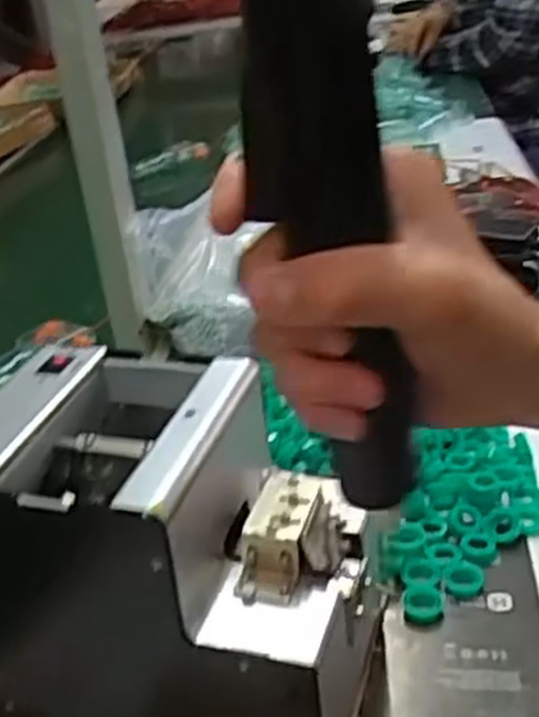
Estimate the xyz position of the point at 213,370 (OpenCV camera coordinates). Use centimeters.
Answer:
(-2.7, 0.6, 44.1)

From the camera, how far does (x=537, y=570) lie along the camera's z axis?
524 mm

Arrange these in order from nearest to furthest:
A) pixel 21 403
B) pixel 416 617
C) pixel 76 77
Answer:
pixel 21 403 < pixel 416 617 < pixel 76 77

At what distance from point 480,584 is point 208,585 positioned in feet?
0.60

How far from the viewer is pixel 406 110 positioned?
4.579ft

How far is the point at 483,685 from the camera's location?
45.7cm

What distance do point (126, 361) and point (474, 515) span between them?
0.774 feet

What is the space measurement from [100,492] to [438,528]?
0.22 metres

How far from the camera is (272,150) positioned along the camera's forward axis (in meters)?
0.30

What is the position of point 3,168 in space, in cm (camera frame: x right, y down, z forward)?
(-46.1, -32.9, 156.1)

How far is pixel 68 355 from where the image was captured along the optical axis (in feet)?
1.52

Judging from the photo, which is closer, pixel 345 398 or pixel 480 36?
pixel 345 398

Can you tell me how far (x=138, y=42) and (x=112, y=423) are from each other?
6.063ft

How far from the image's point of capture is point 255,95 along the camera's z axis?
280 millimetres

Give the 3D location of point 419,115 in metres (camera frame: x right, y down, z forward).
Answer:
(0.224, -0.366, 1.400)

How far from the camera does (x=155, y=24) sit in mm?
2283

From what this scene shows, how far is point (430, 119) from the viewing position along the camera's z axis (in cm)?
139.4

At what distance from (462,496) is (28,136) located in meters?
1.31

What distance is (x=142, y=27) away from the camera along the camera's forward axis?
2259 millimetres

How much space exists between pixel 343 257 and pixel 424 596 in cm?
27.9

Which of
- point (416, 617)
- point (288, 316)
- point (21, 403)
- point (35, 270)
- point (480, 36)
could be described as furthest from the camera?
point (480, 36)

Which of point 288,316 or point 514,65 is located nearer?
point 288,316
